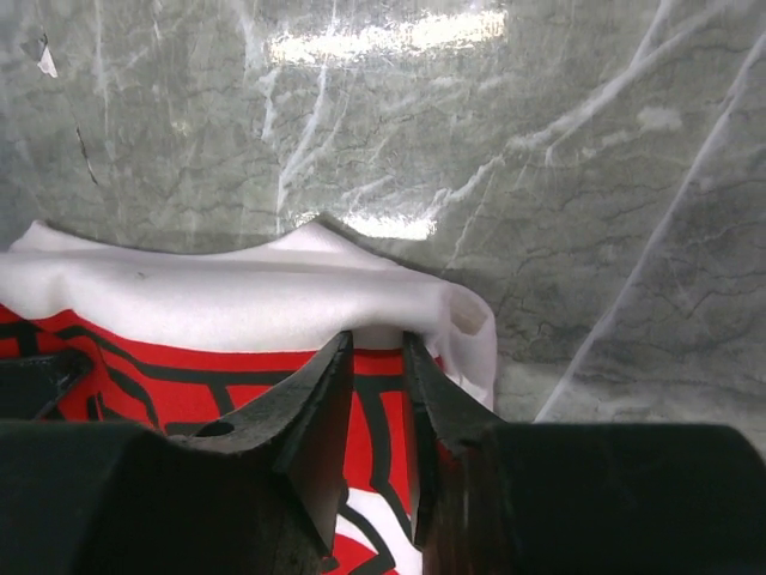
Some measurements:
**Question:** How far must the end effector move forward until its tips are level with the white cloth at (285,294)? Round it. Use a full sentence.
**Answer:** The axial distance from the jaws to the white cloth at (285,294) is 2 cm.

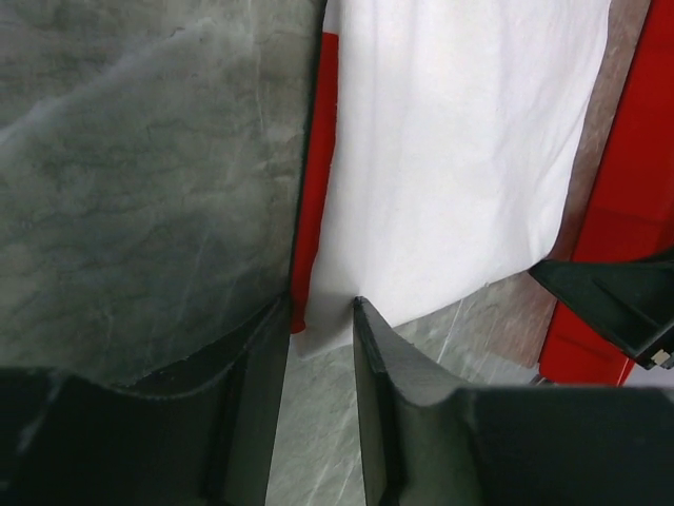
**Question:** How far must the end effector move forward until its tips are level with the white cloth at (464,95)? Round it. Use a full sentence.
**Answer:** The axial distance from the jaws to the white cloth at (464,95) is 7 cm.

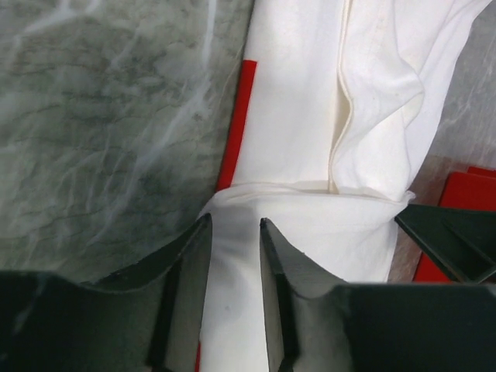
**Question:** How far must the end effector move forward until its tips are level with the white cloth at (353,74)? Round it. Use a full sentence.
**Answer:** The axial distance from the jaws to the white cloth at (353,74) is 9 cm.

